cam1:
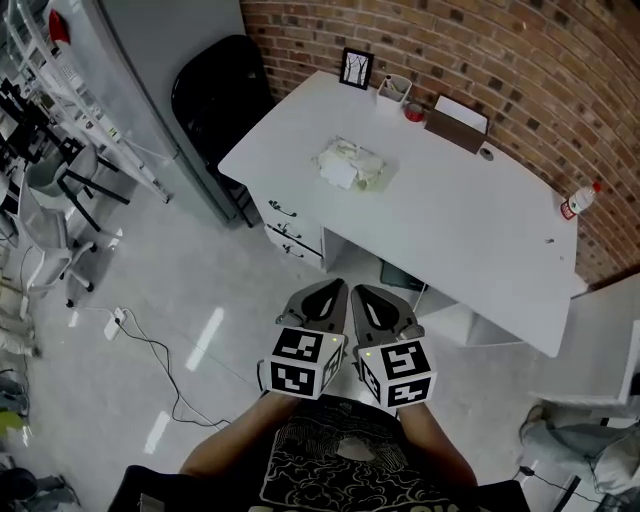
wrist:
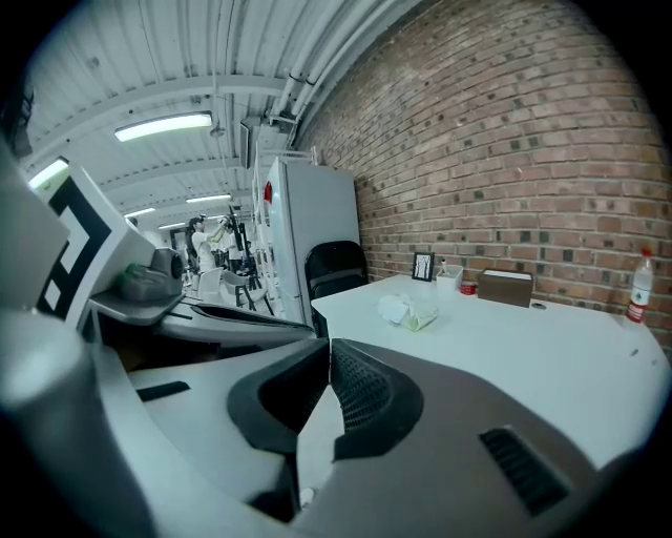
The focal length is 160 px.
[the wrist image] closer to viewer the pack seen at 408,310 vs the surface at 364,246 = The pack seen at 408,310.
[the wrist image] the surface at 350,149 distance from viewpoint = 113.3 cm.
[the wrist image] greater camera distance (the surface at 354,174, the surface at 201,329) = The surface at 354,174.
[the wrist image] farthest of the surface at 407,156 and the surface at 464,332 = The surface at 407,156.
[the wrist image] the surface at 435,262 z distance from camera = 74.0 cm.
